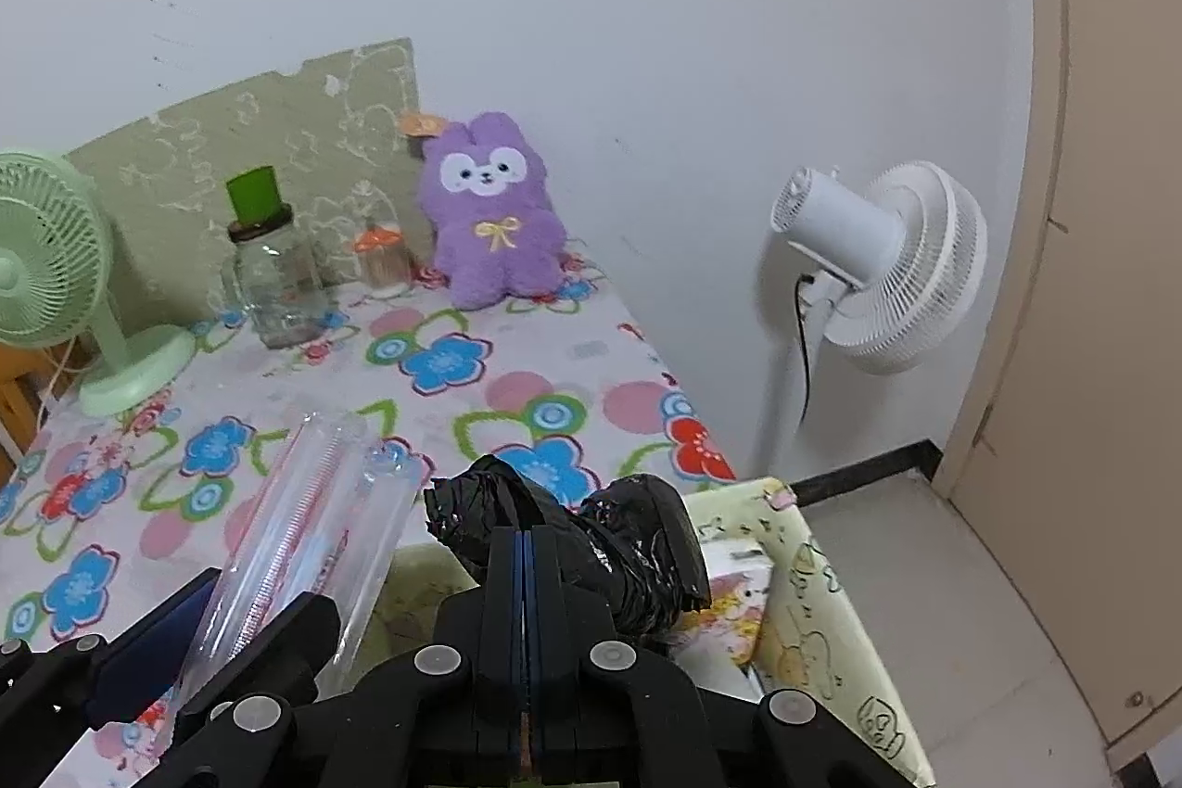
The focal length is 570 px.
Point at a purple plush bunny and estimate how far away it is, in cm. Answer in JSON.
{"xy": [482, 189], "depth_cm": 55.2}
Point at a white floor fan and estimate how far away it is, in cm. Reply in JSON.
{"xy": [899, 251], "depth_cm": 55.3}
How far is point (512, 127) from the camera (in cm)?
58.9
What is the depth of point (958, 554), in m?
0.980
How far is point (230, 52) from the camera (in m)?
0.500
